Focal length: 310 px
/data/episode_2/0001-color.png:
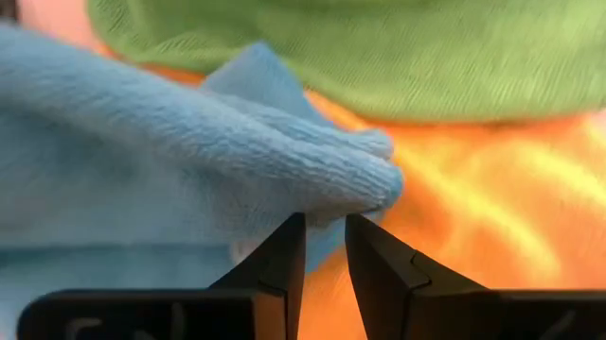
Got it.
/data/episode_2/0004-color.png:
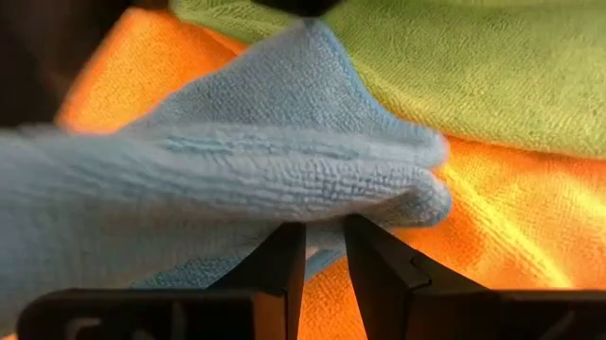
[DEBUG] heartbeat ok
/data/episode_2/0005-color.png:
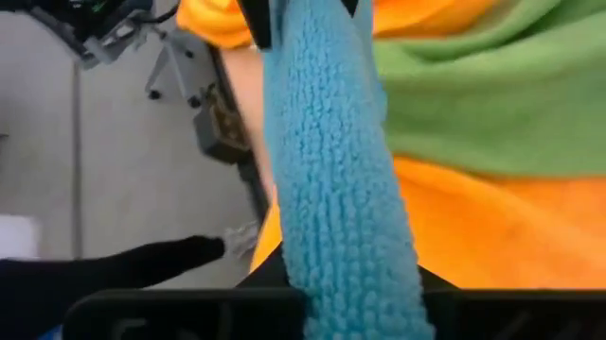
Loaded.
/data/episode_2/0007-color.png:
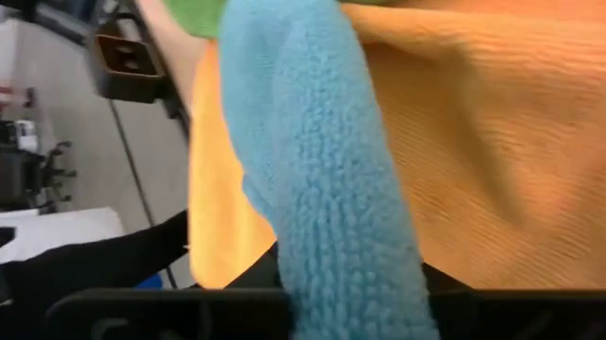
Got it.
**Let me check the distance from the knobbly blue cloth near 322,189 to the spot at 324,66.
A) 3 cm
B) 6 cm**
A) 3 cm

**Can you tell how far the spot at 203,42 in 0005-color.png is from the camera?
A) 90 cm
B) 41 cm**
B) 41 cm

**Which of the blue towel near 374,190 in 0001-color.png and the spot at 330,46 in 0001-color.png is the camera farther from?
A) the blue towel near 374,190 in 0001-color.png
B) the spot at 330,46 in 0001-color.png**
B) the spot at 330,46 in 0001-color.png

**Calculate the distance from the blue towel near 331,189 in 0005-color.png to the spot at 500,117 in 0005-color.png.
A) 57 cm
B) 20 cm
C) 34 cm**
B) 20 cm

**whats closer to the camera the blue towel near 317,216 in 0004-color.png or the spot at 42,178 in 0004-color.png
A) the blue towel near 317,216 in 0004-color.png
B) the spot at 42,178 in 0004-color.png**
B) the spot at 42,178 in 0004-color.png

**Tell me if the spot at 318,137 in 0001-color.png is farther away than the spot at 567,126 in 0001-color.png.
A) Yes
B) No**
B) No

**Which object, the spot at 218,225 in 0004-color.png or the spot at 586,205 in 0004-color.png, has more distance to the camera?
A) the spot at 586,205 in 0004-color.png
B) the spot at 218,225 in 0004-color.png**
A) the spot at 586,205 in 0004-color.png

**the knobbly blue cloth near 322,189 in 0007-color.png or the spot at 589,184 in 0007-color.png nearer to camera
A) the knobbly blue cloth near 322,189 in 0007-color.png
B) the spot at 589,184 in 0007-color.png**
A) the knobbly blue cloth near 322,189 in 0007-color.png

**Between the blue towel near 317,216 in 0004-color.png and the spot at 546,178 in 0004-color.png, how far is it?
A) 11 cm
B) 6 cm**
A) 11 cm

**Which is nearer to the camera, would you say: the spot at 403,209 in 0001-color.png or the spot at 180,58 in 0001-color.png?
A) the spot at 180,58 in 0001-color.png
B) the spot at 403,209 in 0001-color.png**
B) the spot at 403,209 in 0001-color.png

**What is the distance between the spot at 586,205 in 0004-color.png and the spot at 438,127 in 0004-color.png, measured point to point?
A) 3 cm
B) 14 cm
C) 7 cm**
C) 7 cm

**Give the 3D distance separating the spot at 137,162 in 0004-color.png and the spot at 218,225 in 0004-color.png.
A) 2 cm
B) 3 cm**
B) 3 cm

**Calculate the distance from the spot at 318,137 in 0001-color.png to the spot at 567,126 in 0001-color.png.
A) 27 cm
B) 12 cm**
B) 12 cm

